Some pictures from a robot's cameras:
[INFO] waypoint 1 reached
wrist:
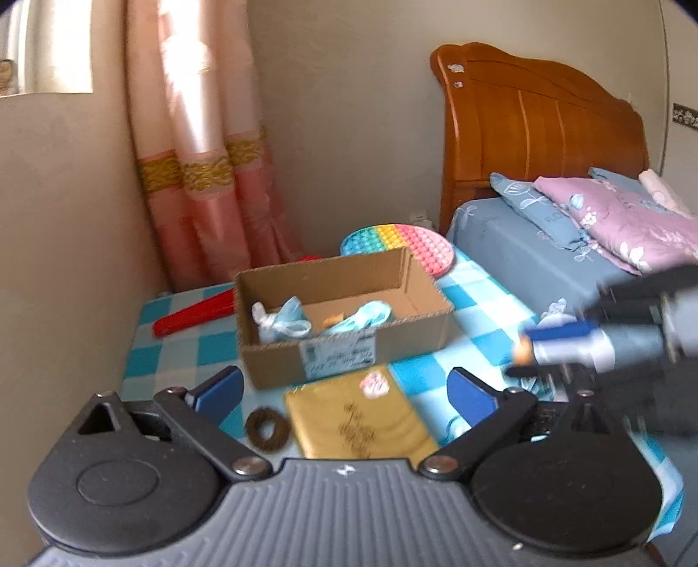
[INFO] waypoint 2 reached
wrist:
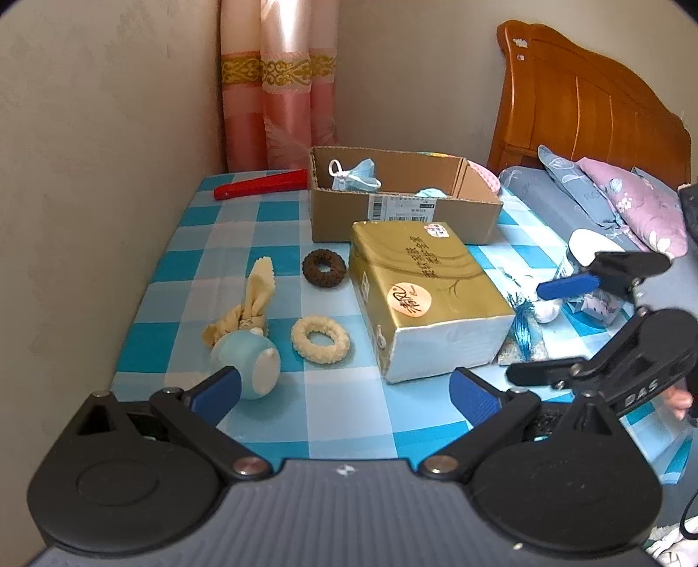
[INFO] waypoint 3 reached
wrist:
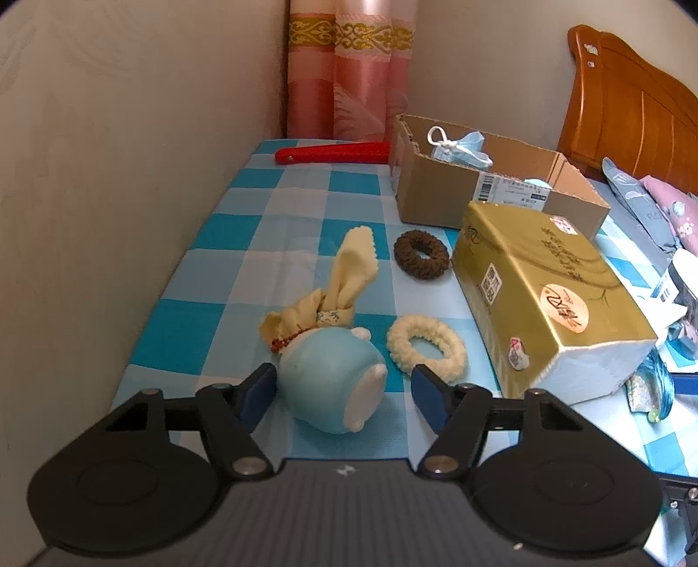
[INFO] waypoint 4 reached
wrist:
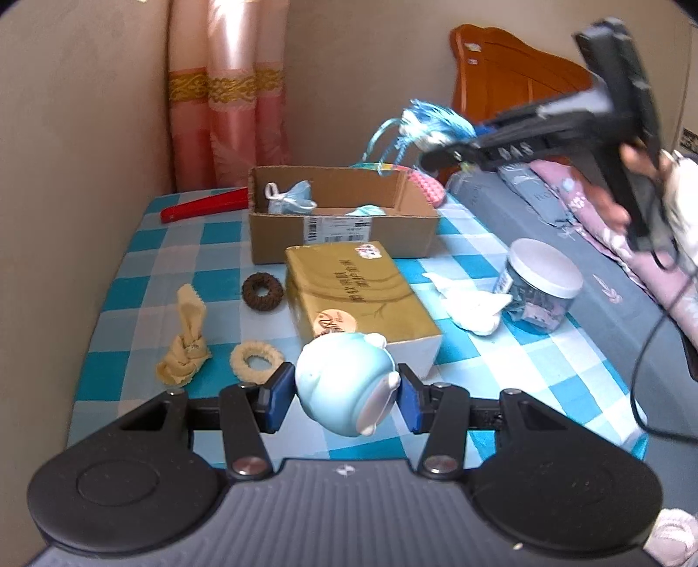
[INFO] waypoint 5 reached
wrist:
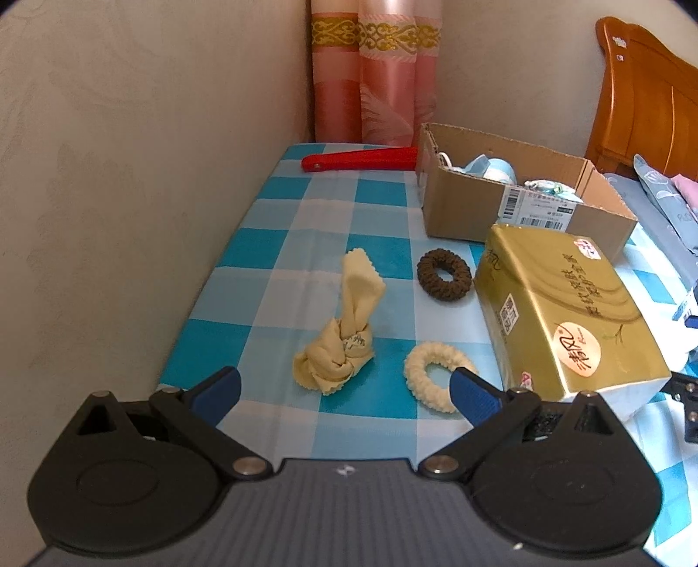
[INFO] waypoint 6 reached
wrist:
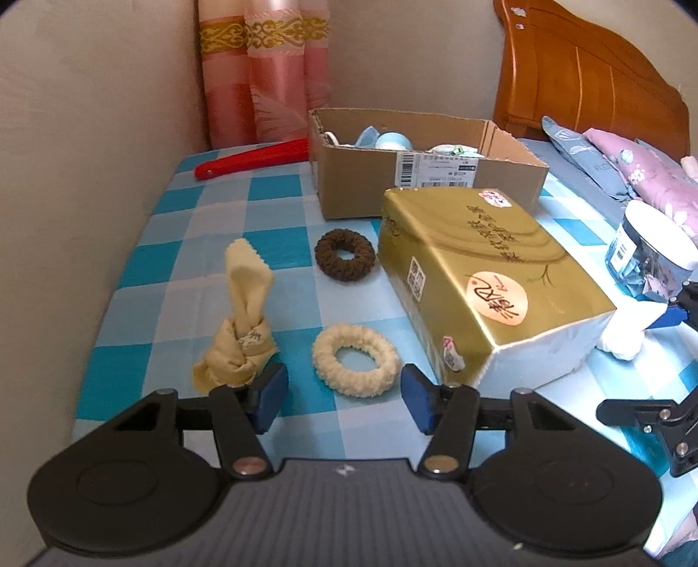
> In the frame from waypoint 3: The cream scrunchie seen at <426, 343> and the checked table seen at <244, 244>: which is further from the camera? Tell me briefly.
The checked table, by depth.
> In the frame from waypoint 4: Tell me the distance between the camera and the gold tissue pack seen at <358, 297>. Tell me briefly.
Roughly 25.0 centimeters.
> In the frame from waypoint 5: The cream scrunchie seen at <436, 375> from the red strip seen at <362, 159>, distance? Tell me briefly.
Around 29.7 centimeters, point to point.
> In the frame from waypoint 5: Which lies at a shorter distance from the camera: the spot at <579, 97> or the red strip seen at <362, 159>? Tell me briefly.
The red strip seen at <362, 159>.
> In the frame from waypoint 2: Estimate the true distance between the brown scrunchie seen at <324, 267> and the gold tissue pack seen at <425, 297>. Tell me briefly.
Somewhere around 14.0 centimeters.
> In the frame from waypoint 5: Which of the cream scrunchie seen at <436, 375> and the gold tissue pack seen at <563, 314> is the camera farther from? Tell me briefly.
Probably the cream scrunchie.
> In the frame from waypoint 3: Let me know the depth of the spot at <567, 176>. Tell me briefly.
Estimated at 31.9 centimeters.
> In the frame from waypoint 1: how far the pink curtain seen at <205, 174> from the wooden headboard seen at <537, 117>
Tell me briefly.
Around 130.9 centimeters, point to point.
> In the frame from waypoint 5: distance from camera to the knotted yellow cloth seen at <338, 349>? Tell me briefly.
It's 17.6 centimeters away.
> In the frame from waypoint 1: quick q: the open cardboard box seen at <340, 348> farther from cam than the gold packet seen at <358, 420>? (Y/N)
Y
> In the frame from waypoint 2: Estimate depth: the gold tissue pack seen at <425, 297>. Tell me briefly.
I'd say 21.3 centimeters.
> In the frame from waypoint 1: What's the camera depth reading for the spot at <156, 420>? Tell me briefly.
Maybe 7.8 centimeters.
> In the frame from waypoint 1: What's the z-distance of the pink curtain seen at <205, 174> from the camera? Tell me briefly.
The pink curtain seen at <205, 174> sits about 45.5 centimeters away.
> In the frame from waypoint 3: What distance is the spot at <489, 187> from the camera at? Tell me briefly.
About 25.1 centimeters from the camera.
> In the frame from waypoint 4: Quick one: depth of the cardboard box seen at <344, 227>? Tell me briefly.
Around 35.5 centimeters.
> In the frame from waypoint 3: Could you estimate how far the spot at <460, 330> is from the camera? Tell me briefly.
19.9 centimeters or so.
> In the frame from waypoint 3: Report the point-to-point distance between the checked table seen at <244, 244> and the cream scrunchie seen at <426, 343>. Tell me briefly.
They're about 15.9 centimeters apart.
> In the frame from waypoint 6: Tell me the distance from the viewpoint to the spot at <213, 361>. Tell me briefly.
It's about 15.1 centimeters away.
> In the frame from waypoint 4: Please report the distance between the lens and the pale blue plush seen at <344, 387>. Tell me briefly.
Close to 12.3 centimeters.
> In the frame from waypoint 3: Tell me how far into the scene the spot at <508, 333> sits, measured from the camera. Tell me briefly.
It's about 15.8 centimeters away.
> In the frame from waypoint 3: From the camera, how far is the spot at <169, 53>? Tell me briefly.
The camera is 15.3 centimeters from the spot at <169, 53>.
